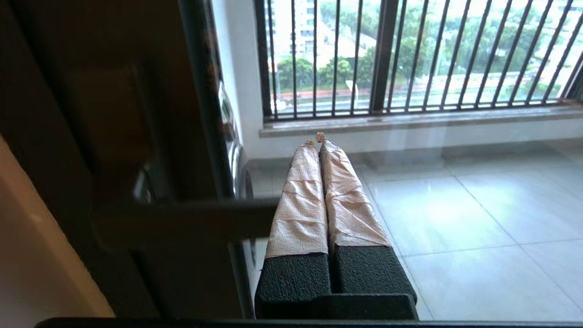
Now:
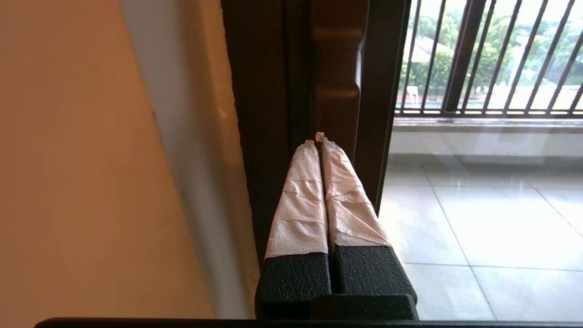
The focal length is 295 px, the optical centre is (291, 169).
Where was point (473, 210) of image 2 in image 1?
[403, 202]
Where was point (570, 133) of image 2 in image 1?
[477, 124]
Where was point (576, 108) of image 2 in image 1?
[481, 101]
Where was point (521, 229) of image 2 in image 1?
[444, 216]
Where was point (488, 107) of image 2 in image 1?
[410, 105]
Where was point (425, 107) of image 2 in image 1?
[354, 108]
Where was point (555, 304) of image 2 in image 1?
[471, 280]
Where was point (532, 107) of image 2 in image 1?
[446, 102]
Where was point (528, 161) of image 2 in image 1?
[447, 151]
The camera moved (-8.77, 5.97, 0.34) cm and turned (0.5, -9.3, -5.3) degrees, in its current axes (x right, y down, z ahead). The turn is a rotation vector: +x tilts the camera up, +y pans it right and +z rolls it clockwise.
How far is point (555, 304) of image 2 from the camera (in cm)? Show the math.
In image 1: (471, 280)
Lens distortion: small
Without the rotation = (471, 280) rotated by (-0.5, 9.3, 5.3) degrees = (532, 317)
Parallax in x = 532 − 555 = -23 px
Pixels from centre = 532 − 291 = 241 px
Depth = (focal length × move right − pixels from centre × move ahead) ÷ parallax = (295 × (-8.77) − 241 × 0.34) ÷ (-23) = (-2587.15 − 81.94) ÷ (-23) = -2669.09 ÷ (-23) = 116.0 cm
